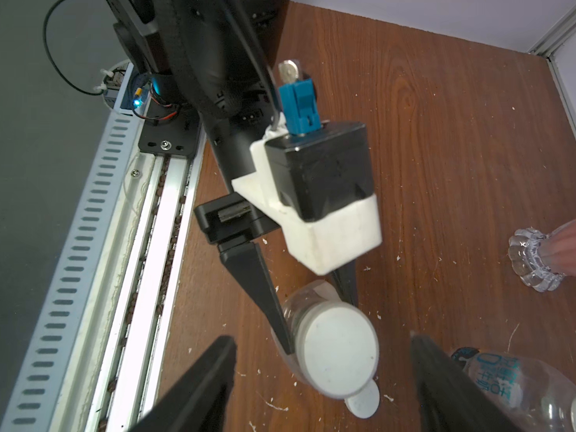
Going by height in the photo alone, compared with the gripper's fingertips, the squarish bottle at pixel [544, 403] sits lower.
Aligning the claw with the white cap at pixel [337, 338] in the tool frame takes 1.3 cm right and 4.1 cm down.
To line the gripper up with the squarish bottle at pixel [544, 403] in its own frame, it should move 19.3 cm right and 15.1 cm down.
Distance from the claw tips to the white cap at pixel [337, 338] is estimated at 5.6 cm.
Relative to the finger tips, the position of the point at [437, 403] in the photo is lower.
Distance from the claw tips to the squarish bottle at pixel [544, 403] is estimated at 25.3 cm.
